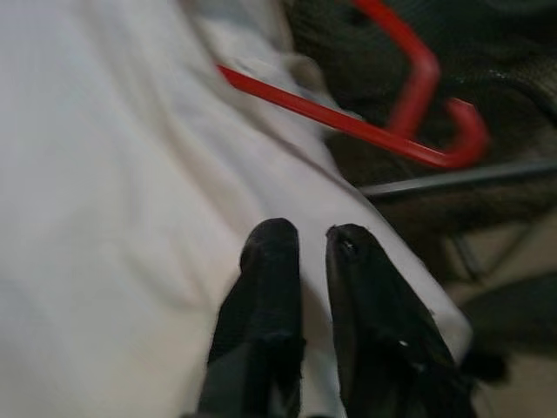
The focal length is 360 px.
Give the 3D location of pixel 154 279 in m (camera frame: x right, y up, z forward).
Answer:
(-0.041, -0.021, 0.113)

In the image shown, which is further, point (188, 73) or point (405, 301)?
point (188, 73)

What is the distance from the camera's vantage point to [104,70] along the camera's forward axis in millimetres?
143

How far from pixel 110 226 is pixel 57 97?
0.064 meters

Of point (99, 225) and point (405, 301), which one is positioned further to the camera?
point (99, 225)

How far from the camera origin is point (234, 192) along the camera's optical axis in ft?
0.439

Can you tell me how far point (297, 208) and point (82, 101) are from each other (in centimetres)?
9.8

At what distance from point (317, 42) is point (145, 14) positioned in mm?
319

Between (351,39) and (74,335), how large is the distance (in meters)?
0.426

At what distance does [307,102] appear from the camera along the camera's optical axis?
0.517 feet

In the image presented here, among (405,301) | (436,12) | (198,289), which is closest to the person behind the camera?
(405,301)

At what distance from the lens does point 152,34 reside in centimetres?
15.4

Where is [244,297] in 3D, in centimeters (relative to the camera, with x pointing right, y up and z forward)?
(-0.7, -1.6, 6.8)

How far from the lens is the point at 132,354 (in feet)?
0.334

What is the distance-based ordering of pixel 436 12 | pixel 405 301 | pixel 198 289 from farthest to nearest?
pixel 436 12 → pixel 198 289 → pixel 405 301

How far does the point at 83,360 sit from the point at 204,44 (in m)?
0.138

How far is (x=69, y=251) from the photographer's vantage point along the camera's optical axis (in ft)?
0.380

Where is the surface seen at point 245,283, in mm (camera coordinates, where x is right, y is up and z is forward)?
(-8, -14, 72)

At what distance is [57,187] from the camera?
5.04 inches

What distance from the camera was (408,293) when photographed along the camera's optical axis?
0.226 ft

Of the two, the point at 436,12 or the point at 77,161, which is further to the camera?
the point at 436,12

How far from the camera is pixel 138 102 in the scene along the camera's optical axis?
0.466 ft

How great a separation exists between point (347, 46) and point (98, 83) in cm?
35.5
